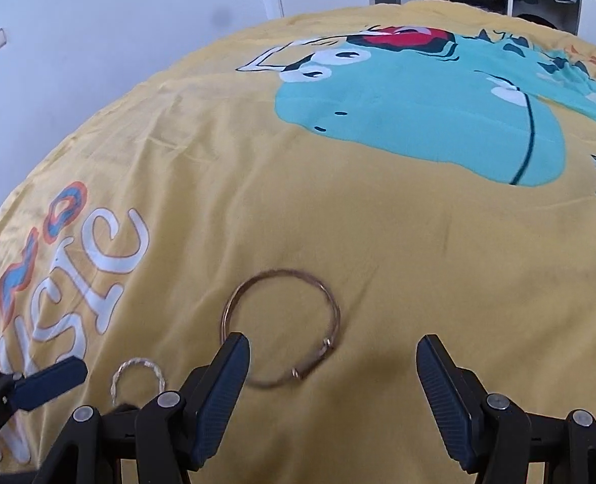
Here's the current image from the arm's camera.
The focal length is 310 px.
Less than 300mm between the lens and pixel [483, 246]?
Options: Yes | No
Yes

For this image, determine the depth of pixel [380, 419].
Options: 118mm | 170mm
118mm

Quick one: depth of pixel [529, 437]?
Options: 48mm | 26mm | 14mm | 89mm
48mm

